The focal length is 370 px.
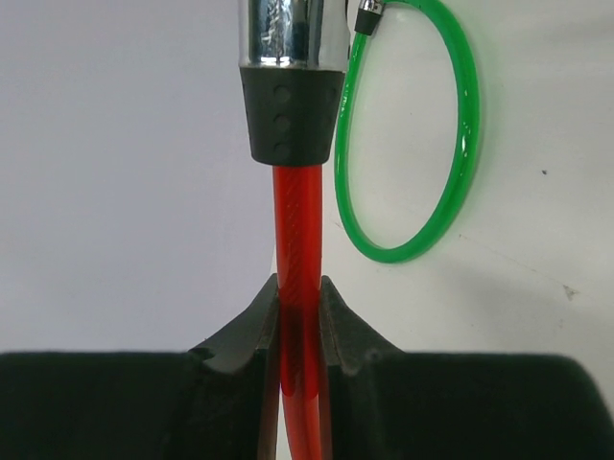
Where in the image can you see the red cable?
(299, 220)

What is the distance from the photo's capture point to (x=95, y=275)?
0.508 m

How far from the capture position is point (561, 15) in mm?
184

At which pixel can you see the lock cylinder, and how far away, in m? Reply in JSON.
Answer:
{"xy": [291, 38], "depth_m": 0.076}

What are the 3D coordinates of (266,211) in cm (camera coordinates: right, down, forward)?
(-6.6, -3.6, 56.6)

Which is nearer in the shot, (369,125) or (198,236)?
(369,125)

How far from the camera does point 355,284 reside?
1.171 ft

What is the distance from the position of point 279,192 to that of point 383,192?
239 millimetres

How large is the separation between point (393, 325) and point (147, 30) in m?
0.428

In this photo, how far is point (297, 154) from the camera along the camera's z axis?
0.088 m

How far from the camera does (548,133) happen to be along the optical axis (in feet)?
0.613

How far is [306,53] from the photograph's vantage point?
0.256 ft

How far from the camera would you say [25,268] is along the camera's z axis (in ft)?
1.553

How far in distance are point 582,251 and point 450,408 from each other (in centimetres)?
17.8

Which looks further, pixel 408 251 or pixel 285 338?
pixel 408 251

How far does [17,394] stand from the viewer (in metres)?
0.032

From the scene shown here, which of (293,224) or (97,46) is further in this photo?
(97,46)

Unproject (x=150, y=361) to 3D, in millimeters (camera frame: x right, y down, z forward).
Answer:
(-15, 12, 34)

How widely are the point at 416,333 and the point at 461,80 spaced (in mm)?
174
